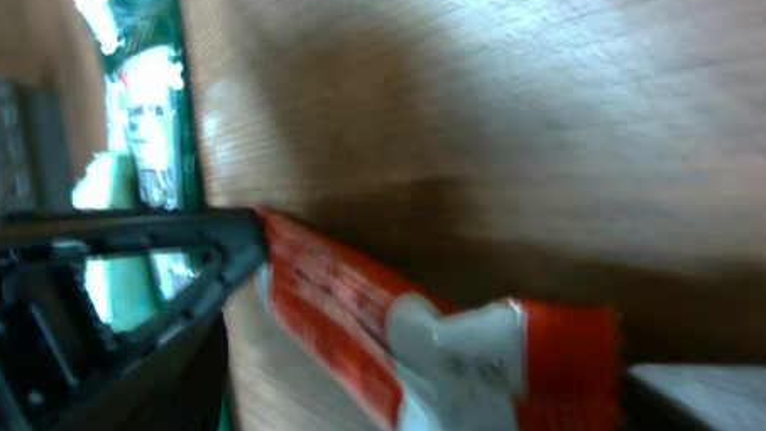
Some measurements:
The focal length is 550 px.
<question>Relative to my fingertips, how far to the side is the packet at (494, 374)?</question>
<answer>1.7cm right.</answer>
<question>What's the range from the camera to the packet at (494, 374)?
A: 7.8cm B: 4.3cm</question>
<answer>A</answer>
